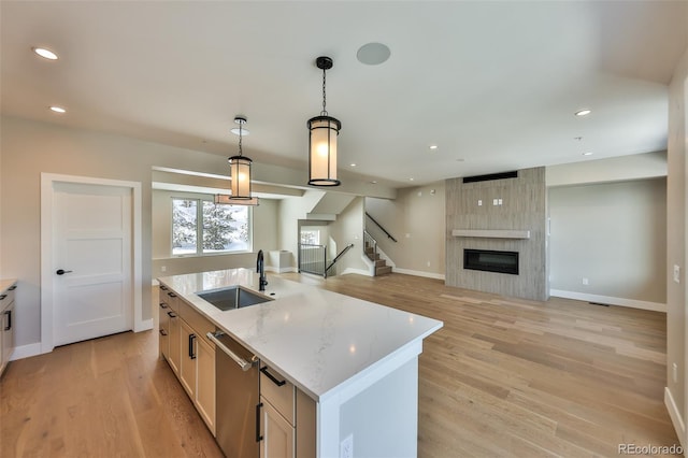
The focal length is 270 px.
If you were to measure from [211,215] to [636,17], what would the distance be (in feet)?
28.9

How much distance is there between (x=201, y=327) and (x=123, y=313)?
2.77 m

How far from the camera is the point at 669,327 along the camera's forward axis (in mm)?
2186

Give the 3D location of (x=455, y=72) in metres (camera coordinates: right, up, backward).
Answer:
(0.86, 1.20, -2.04)

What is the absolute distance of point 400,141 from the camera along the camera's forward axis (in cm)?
373

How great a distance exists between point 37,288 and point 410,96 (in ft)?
15.2

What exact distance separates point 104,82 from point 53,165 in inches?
72.6

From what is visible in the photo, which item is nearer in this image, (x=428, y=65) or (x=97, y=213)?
(x=428, y=65)

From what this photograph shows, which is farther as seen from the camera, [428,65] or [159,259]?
[159,259]

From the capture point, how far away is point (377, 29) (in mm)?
1594

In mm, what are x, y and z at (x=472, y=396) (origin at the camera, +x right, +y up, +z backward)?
(1159, -1509, -2398)

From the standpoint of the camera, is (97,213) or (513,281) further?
(513,281)

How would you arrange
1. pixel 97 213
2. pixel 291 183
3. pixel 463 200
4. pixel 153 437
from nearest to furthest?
pixel 153 437, pixel 97 213, pixel 291 183, pixel 463 200

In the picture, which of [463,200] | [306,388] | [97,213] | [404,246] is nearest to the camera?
[306,388]

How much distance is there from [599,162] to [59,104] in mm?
7596

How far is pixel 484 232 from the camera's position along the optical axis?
5945 mm

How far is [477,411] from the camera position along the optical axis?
221 cm

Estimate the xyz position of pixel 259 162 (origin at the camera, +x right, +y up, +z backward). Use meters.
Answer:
(-1.55, 1.22, -4.89)

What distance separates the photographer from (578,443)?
6.16 ft

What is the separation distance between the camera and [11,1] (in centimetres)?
140

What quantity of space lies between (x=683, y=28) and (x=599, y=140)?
2579 mm

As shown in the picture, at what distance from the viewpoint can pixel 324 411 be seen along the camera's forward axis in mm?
1017

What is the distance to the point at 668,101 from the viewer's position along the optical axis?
2.44 meters
